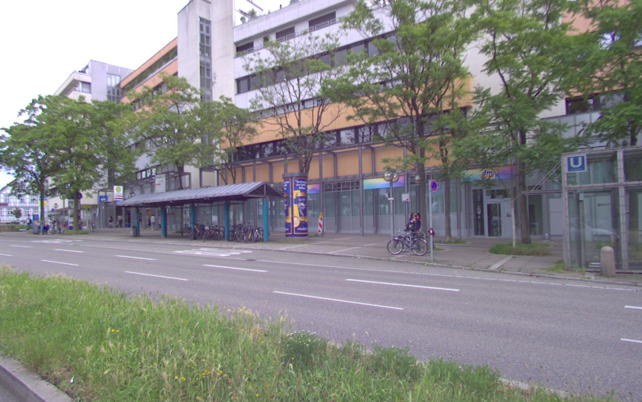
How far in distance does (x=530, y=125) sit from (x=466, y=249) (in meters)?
6.50

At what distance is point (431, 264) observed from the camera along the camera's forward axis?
15.2 m

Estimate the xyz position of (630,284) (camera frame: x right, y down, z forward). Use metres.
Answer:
(7.76, 2.05, 10.90)

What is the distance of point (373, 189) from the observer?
96.9ft

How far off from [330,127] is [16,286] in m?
29.2

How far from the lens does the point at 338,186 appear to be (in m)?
34.1

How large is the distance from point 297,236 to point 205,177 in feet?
72.5

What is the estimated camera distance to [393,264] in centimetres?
1564

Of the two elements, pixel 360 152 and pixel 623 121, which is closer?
pixel 623 121

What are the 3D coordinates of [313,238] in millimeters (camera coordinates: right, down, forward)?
(-500, 2523, 28679)

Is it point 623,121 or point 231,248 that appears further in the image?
point 231,248

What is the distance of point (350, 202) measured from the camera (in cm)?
3316

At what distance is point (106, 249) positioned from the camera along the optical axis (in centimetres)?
2342

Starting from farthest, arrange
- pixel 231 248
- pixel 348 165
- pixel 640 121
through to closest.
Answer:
1. pixel 348 165
2. pixel 231 248
3. pixel 640 121

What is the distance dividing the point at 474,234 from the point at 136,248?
71.3 feet

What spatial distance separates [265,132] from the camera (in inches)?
1493

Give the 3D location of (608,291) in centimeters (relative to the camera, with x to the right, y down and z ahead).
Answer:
(668, 204, 1004)

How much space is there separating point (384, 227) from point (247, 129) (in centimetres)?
1343

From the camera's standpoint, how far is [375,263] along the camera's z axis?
16195 millimetres

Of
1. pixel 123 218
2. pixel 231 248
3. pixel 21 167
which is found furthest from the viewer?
pixel 123 218

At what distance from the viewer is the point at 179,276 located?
11.8m

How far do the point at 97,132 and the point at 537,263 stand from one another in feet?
119

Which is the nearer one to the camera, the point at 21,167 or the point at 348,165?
the point at 348,165
